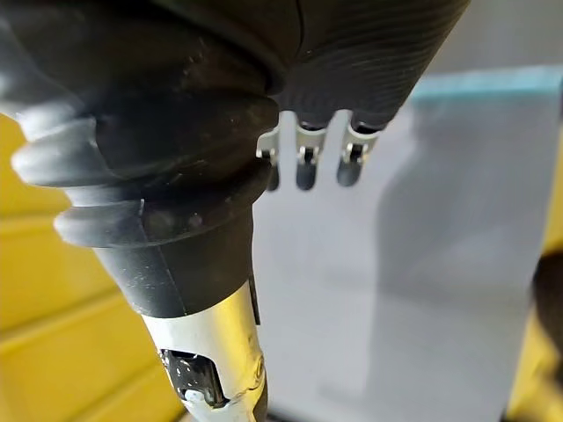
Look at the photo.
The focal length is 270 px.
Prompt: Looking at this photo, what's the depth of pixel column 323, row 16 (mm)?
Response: 57 millimetres

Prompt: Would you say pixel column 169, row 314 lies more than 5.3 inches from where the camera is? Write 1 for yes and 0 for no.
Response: 0

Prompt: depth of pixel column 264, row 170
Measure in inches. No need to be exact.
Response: 3 inches

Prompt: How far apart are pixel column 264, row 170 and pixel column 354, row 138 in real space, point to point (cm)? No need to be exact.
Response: 10 centimetres

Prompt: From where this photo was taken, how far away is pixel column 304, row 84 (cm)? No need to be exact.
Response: 8 centimetres

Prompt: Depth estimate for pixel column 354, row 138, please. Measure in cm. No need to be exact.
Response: 16 centimetres

